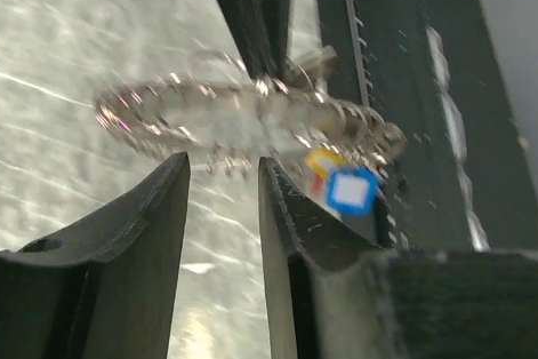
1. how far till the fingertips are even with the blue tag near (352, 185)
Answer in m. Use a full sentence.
The remaining forward travel before the fingers are even with the blue tag near (352, 185) is 0.025 m.
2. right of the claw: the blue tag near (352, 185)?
yes
